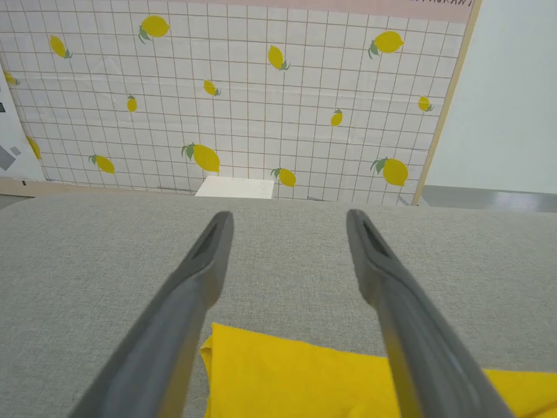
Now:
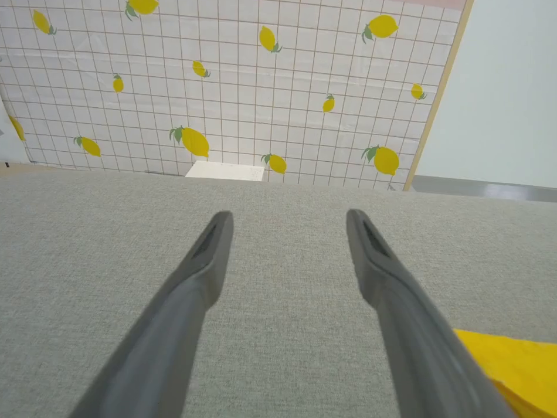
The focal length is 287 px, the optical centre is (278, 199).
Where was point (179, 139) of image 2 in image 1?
[190, 156]
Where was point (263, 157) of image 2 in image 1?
[273, 171]
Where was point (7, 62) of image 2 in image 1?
[25, 85]
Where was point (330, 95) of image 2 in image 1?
[338, 109]
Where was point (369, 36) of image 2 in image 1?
[375, 52]
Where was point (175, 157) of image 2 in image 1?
[186, 173]
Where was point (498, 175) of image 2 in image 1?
[509, 183]
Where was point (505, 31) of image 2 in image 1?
[510, 42]
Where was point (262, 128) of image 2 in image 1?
[271, 143]
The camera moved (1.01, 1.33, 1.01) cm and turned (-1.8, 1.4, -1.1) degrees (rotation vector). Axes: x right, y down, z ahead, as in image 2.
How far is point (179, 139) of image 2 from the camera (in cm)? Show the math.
Match in image 1: (190, 156)
Lens distortion: small
Corrected for the turn = (190, 156) rotated by (1.8, -1.4, 1.1) degrees = (183, 145)
Shift in y = 145 - 139 = 6 px, too small to triangulate
Depth by eye ~ 88.7 cm
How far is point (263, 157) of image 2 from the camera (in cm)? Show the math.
Match in image 1: (273, 171)
Lens distortion: small
Corrected for the turn = (273, 171) rotated by (1.8, -1.4, 1.1) degrees = (267, 162)
Shift in y = 162 - 157 = 5 px, too small to triangulate
Depth by eye ~ 90.6 cm
